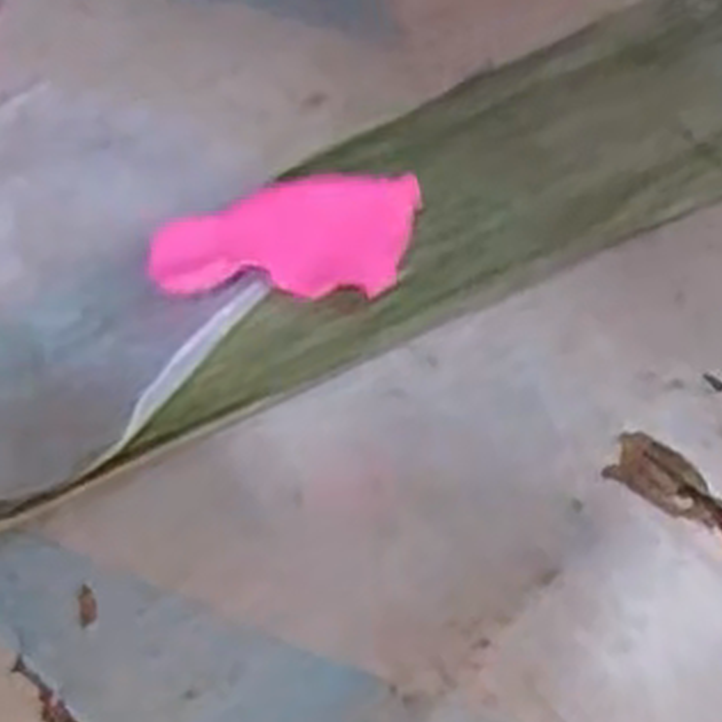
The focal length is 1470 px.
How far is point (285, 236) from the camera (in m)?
0.423
